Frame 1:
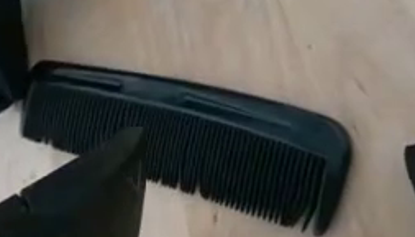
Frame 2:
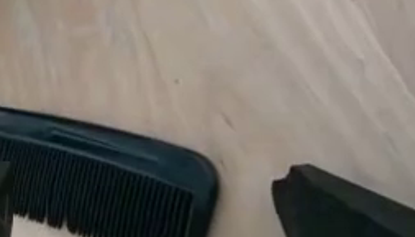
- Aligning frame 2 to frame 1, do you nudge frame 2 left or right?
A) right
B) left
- A
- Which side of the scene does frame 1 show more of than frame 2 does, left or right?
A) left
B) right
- A
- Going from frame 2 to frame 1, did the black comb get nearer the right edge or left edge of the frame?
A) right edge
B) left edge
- A
